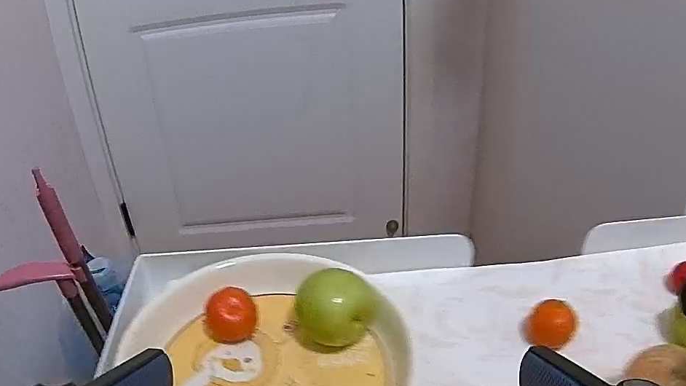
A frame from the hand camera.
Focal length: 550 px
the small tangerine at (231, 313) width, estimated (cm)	4
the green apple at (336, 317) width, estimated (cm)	6
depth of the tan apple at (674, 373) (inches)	11
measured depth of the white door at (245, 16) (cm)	113
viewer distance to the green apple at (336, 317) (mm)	353
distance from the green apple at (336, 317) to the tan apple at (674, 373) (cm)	22
